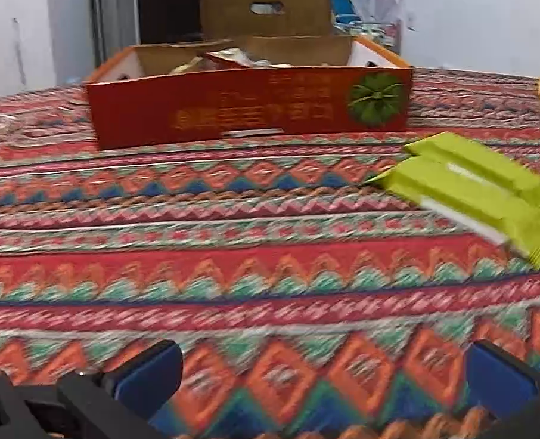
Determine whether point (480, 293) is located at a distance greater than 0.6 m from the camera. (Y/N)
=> N
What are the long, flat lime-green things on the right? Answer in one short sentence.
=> They look like sealed plastic packets.
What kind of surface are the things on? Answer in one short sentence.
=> They are on a colourful cloth with zigzag and diamond patterns.
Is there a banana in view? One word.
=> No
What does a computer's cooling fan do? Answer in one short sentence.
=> It moves air to carry heat away from the computer's parts.
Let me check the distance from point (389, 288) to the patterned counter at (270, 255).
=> 0.075 m
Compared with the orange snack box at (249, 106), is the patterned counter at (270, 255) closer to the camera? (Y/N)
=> Y
